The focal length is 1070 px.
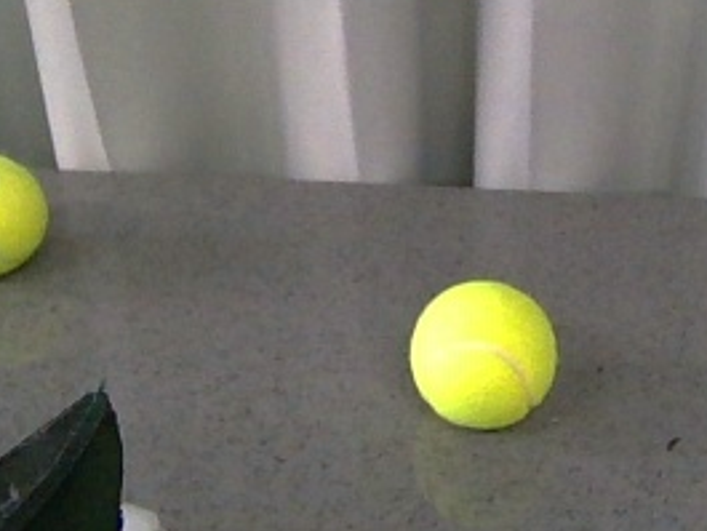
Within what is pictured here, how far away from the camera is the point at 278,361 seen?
1.833ft

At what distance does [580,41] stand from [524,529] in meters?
0.318

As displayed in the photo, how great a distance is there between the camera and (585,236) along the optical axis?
0.651m

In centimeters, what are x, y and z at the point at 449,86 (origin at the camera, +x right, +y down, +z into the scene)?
(6.5, -12.0, 70.3)

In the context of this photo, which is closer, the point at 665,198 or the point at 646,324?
the point at 646,324

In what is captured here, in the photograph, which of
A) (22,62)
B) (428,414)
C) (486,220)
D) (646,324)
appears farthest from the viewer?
(22,62)

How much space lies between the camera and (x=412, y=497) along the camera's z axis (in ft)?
1.547

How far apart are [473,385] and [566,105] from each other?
259mm

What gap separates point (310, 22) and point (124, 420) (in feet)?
0.892

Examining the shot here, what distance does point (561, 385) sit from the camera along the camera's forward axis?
1.745 feet

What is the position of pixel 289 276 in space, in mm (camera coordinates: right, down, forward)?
(-36, 5, 628)

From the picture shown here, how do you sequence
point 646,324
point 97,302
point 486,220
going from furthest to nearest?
point 486,220 → point 97,302 → point 646,324

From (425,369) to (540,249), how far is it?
18.2cm

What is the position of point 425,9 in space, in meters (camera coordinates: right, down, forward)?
(0.046, -0.163, 0.666)

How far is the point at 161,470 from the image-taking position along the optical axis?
1.629 feet

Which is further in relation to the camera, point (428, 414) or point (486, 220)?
point (486, 220)

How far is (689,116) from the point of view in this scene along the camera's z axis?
0.688 m

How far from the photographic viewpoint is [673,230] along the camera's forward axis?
0.653 m

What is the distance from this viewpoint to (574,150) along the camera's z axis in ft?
2.263

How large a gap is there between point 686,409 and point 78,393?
0.300 metres

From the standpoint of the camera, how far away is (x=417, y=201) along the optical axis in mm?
697

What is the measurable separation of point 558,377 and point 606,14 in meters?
0.237
